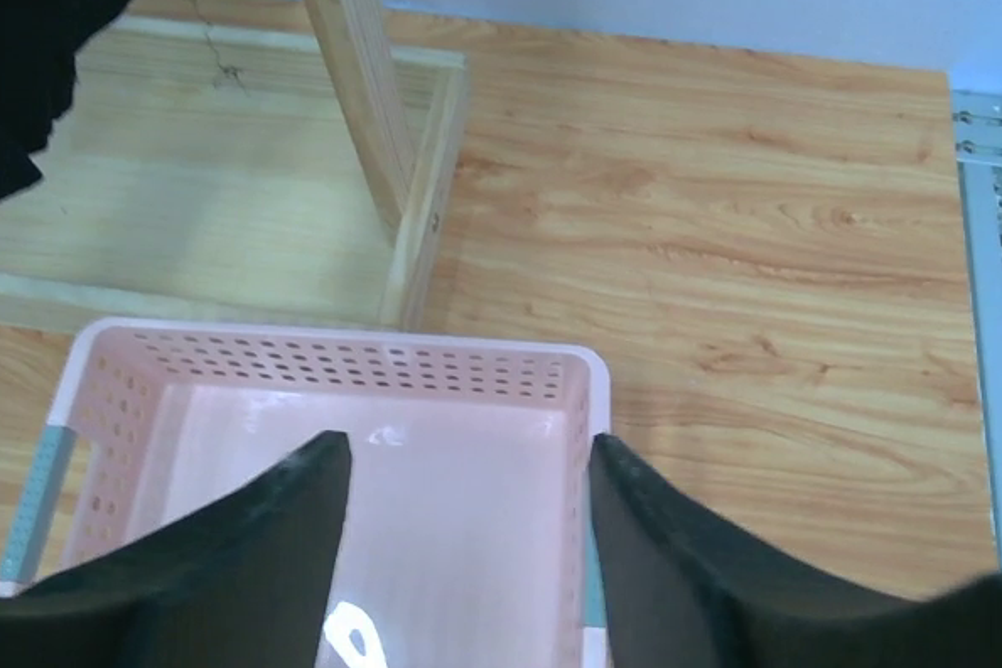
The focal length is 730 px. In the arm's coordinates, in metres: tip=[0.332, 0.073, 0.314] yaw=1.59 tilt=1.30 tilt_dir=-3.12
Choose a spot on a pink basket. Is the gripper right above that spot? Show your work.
Pink basket: pixel (461, 636)
Where the gripper would land: (494, 605)
Offset right in the picture ≈ -0.018 m
Offset up in the picture ≈ -0.018 m
Picture right, in the arm's axes = (cos(yaw), sin(yaw)) = (cos(1.59), sin(1.59)) = (-0.019, 1.000)
Picture up, in the arm's axes = (-sin(yaw), cos(yaw)) = (-1.000, -0.019)
Move = offset right · picture right + offset up · picture up = -0.018 · (-0.019, 1.000) + (-0.018) · (-1.000, -0.019) = (0.018, -0.018) m
Target = tip + move = (0.332, 0.073) + (0.018, -0.018) = (0.350, 0.055) m
Length of the move = √(0.018² + (-0.018)²) = 0.025 m
Lined up (within 0.02 m)? 0.025 ≥ 0.02, so no
